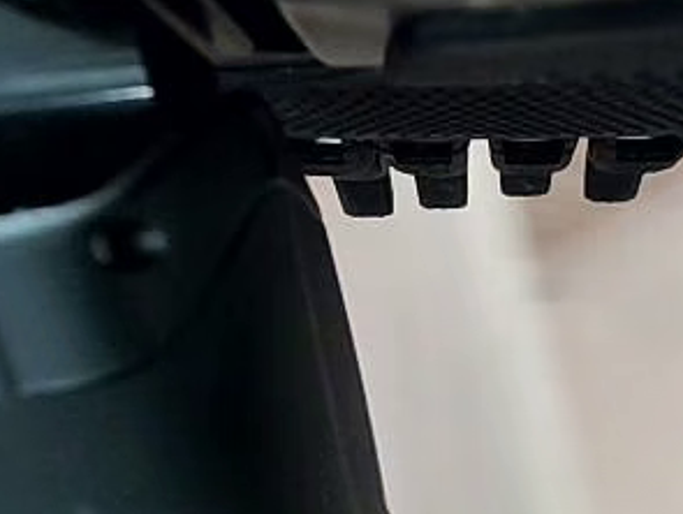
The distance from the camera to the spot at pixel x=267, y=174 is 59 millimetres.
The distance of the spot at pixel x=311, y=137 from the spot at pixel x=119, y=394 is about 50 millimetres.
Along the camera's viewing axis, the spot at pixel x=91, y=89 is 52 millimetres out.
